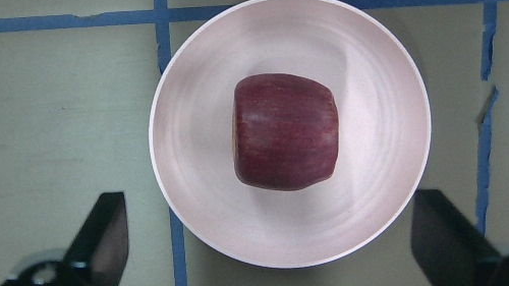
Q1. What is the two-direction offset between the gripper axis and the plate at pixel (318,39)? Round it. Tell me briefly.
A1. 4 cm to the right and 4 cm up, roughly.

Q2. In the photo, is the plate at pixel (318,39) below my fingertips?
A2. No.

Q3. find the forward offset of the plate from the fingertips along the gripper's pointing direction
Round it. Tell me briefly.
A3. Estimated 20 cm.

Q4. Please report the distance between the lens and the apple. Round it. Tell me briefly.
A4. Approximately 28 cm.

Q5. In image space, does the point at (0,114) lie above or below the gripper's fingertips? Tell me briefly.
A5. The point at (0,114) appears above the gripper's fingertips in the image.

